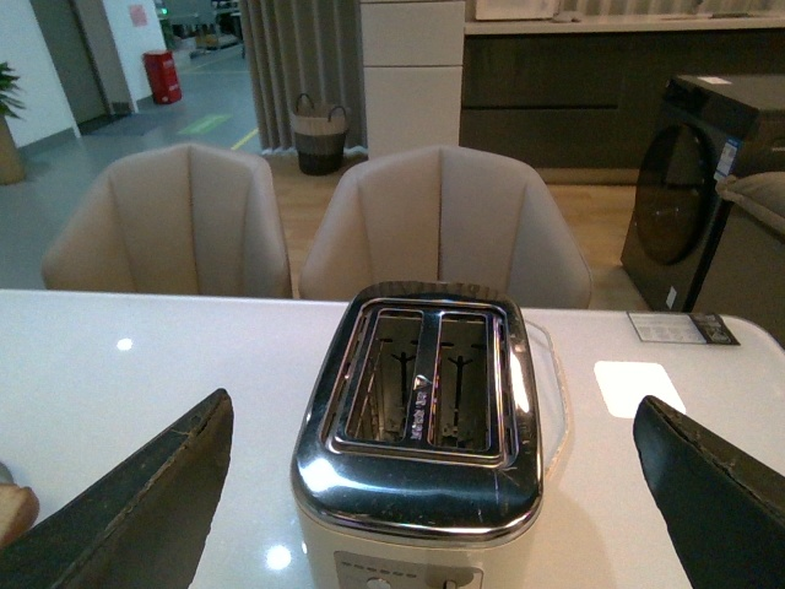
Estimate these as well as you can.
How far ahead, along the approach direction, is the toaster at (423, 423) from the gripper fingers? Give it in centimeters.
15.4 cm
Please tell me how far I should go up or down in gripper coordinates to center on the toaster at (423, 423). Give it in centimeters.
15.4 cm down
